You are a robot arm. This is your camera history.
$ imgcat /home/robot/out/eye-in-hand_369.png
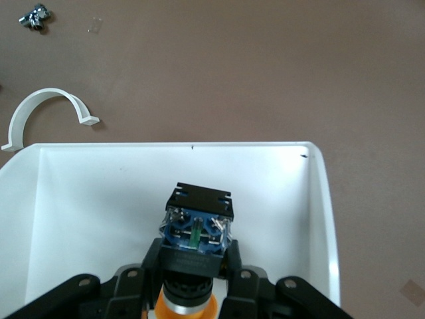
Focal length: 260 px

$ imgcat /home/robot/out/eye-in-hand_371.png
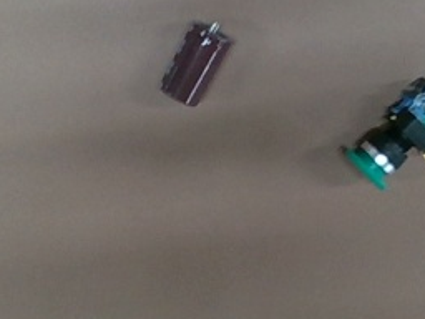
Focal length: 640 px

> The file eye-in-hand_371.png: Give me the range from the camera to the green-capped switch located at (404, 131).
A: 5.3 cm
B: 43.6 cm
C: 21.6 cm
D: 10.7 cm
B
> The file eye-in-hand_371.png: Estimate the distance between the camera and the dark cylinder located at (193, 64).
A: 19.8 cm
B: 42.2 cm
B
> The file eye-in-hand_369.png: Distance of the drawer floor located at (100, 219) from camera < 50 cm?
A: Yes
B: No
A
